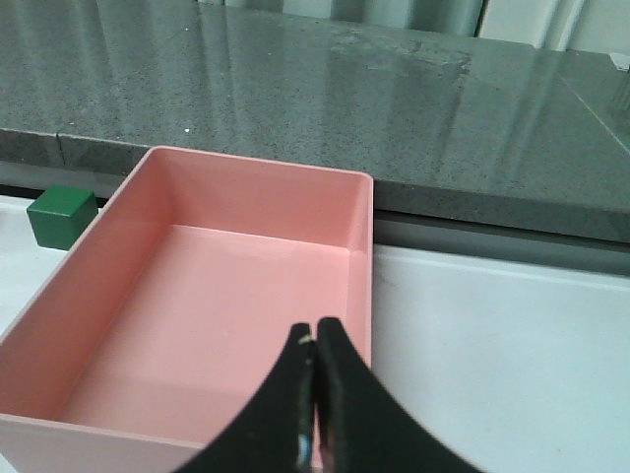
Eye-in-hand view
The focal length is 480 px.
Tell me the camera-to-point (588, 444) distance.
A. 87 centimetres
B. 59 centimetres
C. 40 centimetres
C

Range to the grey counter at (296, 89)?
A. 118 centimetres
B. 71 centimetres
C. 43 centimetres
B

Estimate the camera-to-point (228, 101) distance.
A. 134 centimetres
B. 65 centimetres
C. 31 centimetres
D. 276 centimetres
B

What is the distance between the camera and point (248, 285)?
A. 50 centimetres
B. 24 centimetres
A

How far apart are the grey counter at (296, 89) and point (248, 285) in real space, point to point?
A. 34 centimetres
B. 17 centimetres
A

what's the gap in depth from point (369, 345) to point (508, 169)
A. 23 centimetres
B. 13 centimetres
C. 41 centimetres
A

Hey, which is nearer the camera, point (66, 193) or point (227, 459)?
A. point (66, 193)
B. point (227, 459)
B

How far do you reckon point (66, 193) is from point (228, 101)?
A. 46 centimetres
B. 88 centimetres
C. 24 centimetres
C

